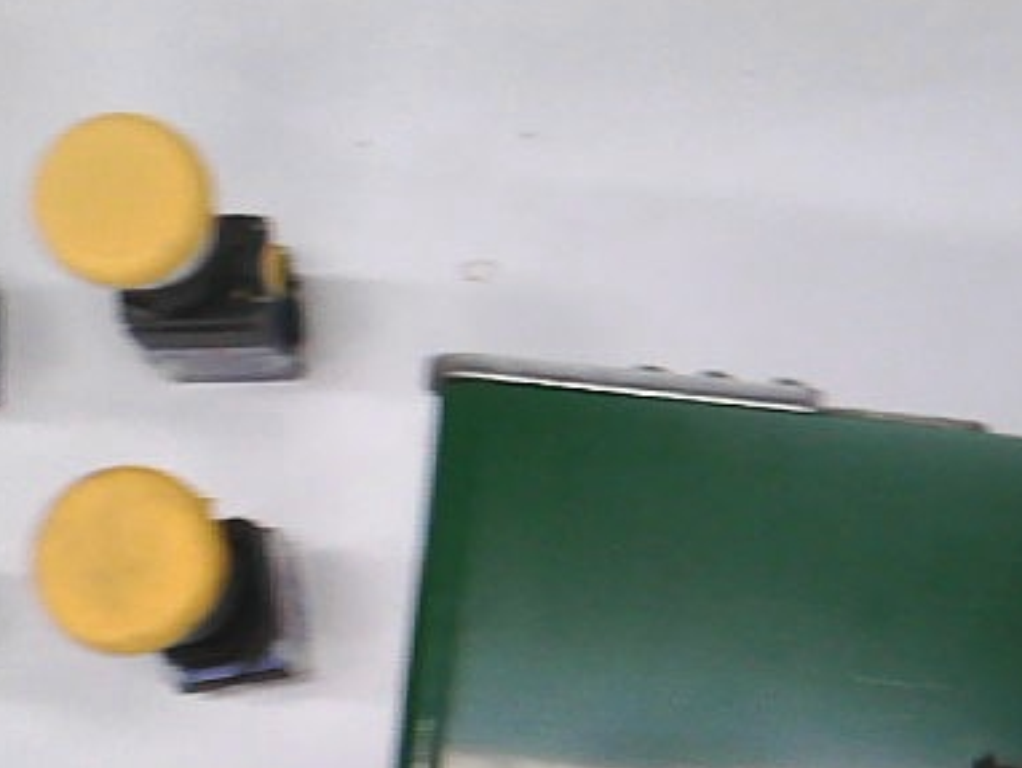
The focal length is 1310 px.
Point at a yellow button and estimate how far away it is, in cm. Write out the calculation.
Position in the image: (124, 204)
Edge pixels: (36, 200), (210, 200)
Span in pixels = 210 − 36 = 174 px
True span ≈ 3.5 cm
Depth = focal length × true span ÷ span in pixels = 1310 × 3.5 ÷ 174 = 26.4 cm
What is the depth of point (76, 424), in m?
0.340
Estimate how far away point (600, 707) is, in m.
0.252
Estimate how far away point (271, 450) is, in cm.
33.6
